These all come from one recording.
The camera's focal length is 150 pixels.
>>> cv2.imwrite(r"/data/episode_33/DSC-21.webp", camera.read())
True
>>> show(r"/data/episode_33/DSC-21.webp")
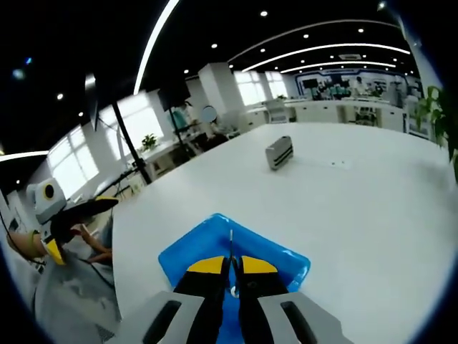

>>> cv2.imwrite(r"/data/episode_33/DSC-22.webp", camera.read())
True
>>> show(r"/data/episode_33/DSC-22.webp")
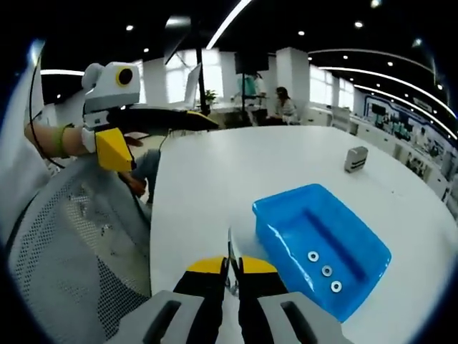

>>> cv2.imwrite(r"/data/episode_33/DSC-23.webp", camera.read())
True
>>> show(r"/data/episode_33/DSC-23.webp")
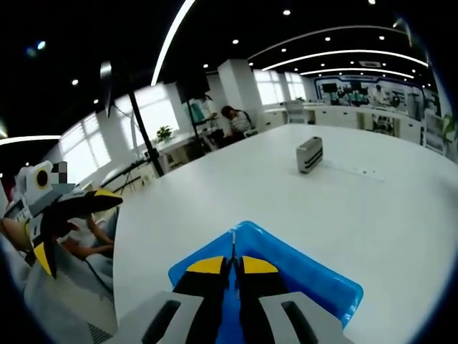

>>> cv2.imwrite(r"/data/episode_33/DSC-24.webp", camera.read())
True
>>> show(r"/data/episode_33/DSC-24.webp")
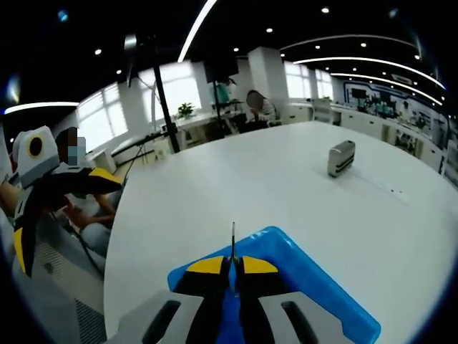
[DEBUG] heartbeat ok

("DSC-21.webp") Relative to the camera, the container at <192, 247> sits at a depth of 21.7 centimetres.
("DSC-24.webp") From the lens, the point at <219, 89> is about 158.5 centimetres away.
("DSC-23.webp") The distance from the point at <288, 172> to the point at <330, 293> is 32.4 centimetres.
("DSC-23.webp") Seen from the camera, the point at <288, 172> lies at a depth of 38.1 centimetres.
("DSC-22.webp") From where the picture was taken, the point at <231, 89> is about 381.5 centimetres away.
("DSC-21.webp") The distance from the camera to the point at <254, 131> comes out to 99.5 centimetres.
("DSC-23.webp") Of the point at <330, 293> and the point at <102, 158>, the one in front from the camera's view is the point at <330, 293>.
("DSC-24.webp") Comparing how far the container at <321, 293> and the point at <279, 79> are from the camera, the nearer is the container at <321, 293>.
